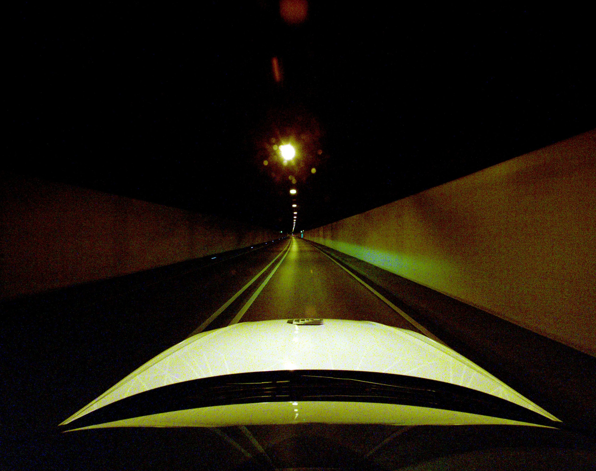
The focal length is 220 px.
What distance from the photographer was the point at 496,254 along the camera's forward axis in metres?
3.84

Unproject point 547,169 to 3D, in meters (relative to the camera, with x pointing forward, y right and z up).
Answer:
(3.07, 3.37, 0.88)

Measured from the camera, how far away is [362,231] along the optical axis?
40.2 feet

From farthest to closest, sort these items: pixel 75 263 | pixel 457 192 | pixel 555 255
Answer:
pixel 75 263, pixel 457 192, pixel 555 255

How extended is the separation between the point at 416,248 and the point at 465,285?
2110 millimetres

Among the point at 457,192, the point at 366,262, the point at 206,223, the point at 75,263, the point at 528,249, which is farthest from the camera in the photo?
the point at 206,223

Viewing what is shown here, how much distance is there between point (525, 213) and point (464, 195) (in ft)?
4.47

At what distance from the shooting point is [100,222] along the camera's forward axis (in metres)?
6.81

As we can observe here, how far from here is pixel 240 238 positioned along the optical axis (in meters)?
23.2

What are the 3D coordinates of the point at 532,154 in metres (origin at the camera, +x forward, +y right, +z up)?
(3.28, 3.38, 1.15)

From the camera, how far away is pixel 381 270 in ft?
28.2

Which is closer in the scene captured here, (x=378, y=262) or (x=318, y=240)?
(x=378, y=262)

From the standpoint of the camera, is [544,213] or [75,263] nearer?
[544,213]

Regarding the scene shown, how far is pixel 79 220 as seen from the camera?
20.3 feet

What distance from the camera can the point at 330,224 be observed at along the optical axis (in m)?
24.3

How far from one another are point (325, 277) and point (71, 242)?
7.38m

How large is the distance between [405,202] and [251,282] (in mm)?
5579

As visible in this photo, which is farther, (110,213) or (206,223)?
(206,223)

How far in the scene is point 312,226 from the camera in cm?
5061

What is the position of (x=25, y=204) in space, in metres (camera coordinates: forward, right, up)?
(4.99, -6.19, 0.66)

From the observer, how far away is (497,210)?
385 cm

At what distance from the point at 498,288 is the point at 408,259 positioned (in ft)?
10.7

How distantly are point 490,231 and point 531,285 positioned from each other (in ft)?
3.56
